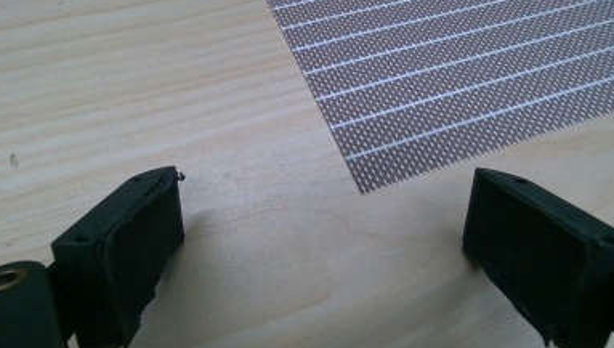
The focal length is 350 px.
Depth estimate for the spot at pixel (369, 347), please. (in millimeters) ~88 mm
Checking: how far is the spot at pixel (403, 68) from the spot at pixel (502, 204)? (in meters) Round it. ~0.07 m
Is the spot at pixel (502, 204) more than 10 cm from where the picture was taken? no
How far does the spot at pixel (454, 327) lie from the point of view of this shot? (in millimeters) ~91 mm
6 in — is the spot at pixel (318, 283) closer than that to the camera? yes
